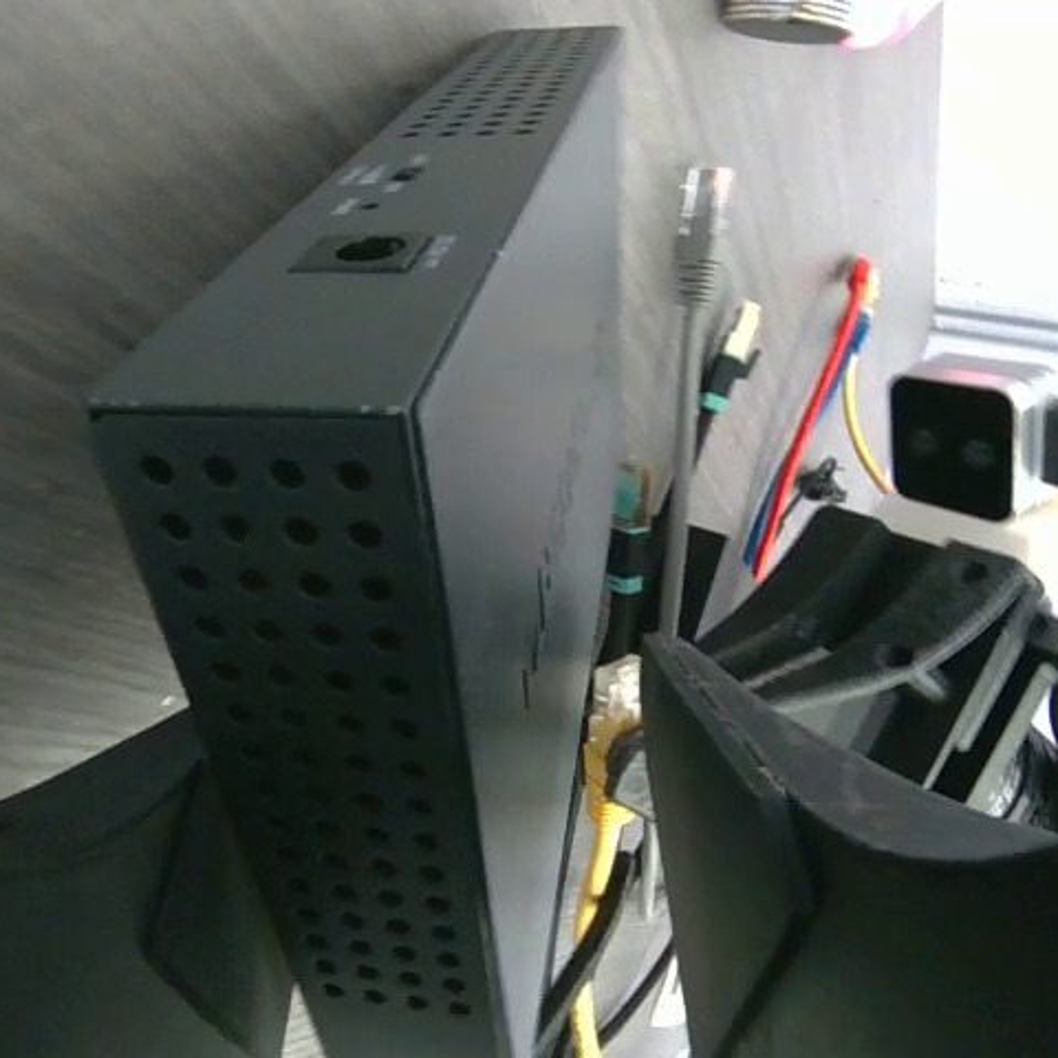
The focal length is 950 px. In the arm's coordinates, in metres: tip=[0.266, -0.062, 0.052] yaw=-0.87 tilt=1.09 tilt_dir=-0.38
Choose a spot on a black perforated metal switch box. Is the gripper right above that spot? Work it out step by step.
Black perforated metal switch box: at (355, 419)
Going straight down, the gripper lands at: (481, 646)
Gap right in the picture ~ -0.059 m
Gap up in the picture ~ 0.059 m
Picture right, in the arm's axes = (cos(yaw), sin(yaw)) = (cos(-0.87), sin(-0.87)) = (0.645, -0.764)
Picture up, in the arm's axes = (-sin(yaw), cos(yaw)) = (0.764, 0.645)
Move = gap right * picture right + gap up * picture up = -0.059 * (0.645, -0.764) + 0.059 * (0.764, 0.645) = (0.007, 0.083) m
Goal = tip + move = (0.266, -0.062) + (0.007, 0.083) = (0.273, 0.021) m
Length of the move = sqrt(0.007**2 + 0.083**2) = 0.083 m
Lined up (within 0.02 m)? 0.083 >= 0.02, so no
